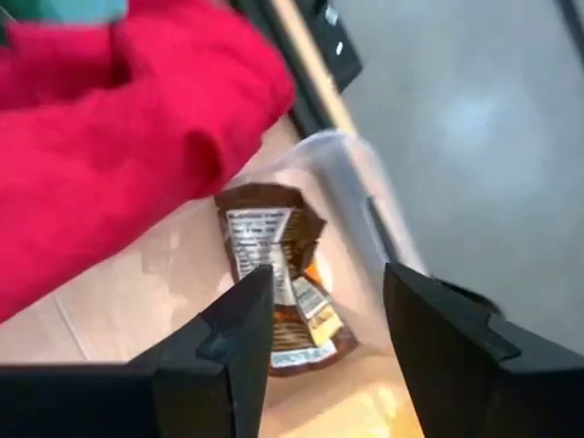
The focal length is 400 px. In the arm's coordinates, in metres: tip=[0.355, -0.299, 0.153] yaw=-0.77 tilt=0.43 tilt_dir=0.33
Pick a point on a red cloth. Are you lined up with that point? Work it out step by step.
Red cloth: at (78, 128)
Where the gripper would land: (259, 255)
Error right in the picture ≈ -0.082 m
Error up in the picture ≈ 0.056 m
Picture right, in the arm's axes = (cos(yaw), sin(yaw)) = (cos(-0.77), sin(-0.77)) = (0.718, -0.696)
Picture up, in the arm's axes = (-sin(yaw), cos(yaw)) = (0.696, 0.718)
Move = error right · picture right + error up · picture up = -0.082 · (0.718, -0.696) + 0.056 · (0.696, 0.718) = (-0.020, 0.097) m
Goal = tip + move = (0.355, -0.299) + (-0.020, 0.097) = (0.335, -0.202) m
Distance to move = √((-0.020)² + 0.097²) = 0.099 m
Lined up (within 0.02 m)? 0.099 ≥ 0.02, so no
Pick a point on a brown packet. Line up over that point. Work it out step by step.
Brown packet: at (273, 225)
Where the gripper would land: (259, 255)
Error right in the picture ≈ 0.007 m
Error up in the picture ≈ 0.017 m
Picture right, in the arm's axes = (cos(yaw), sin(yaw)) = (cos(-0.77), sin(-0.77)) = (0.718, -0.696)
Picture up, in the arm's axes = (-sin(yaw), cos(yaw)) = (0.696, 0.718)
Move = error right · picture right + error up · picture up = 0.007 · (0.718, -0.696) + 0.017 · (0.696, 0.718) = (0.017, 0.007) m
Goal = tip + move = (0.355, -0.299) + (0.017, 0.007) = (0.372, -0.292) m
Distance to move = √(0.017² + 0.007²) = 0.018 m
Lined up to begin with (within 0.02 m)? 0.018 < 0.02, so yes
